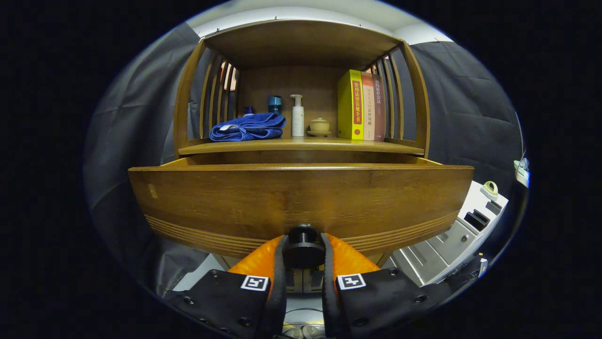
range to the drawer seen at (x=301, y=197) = 136 mm.
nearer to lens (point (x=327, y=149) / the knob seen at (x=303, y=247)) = The knob seen at (x=303, y=247).
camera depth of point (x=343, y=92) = 482 mm.
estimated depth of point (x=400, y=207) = 147 mm.
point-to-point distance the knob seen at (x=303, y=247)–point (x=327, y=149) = 199 mm.
